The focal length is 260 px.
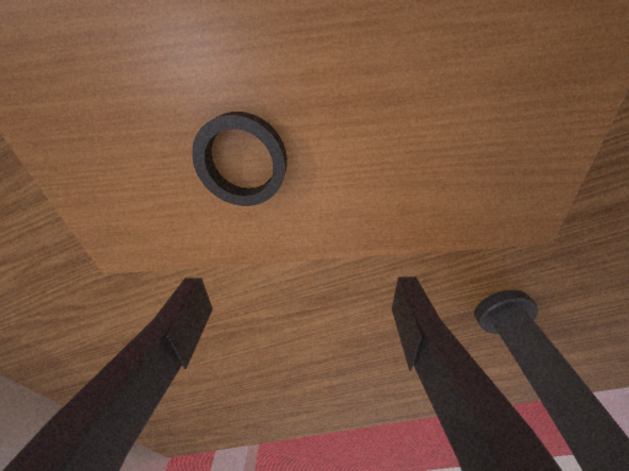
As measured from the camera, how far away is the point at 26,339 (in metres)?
0.523

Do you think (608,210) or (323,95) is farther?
(608,210)

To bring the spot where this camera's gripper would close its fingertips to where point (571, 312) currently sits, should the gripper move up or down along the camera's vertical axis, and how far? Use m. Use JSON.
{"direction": "down", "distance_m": 0.108}

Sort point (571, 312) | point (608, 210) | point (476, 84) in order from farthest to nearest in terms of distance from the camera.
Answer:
point (571, 312) → point (608, 210) → point (476, 84)

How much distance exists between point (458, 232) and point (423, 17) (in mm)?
253

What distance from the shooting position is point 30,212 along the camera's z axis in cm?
36.0

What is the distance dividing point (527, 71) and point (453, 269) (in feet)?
0.848

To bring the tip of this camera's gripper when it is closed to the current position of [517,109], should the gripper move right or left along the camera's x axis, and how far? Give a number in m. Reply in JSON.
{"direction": "right", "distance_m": 0.222}

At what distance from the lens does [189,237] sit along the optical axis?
1.235ft

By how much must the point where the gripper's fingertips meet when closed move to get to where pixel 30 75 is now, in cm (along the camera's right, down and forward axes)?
(-28.5, -18.9, 15.7)

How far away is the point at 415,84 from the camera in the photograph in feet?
0.873

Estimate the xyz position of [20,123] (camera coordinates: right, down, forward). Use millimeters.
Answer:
(-331, -126, 294)

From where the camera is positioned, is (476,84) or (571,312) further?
(571,312)

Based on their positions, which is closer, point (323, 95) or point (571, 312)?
point (323, 95)

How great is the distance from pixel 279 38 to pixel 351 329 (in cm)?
44.7

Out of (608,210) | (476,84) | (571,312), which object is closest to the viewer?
(476,84)

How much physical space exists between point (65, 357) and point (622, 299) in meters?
1.060

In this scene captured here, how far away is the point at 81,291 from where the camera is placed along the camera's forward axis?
444mm

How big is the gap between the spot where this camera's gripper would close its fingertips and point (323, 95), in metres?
0.237

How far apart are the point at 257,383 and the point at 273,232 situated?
42.4 centimetres

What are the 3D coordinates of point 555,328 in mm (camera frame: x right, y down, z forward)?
(440, 169, 476)

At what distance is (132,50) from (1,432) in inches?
33.94

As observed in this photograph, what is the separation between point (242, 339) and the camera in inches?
20.10

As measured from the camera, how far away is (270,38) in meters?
0.248

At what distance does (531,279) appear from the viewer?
41.1cm

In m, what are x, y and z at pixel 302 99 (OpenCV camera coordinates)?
(-0.012, -0.143, 0.276)

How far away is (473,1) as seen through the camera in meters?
0.231
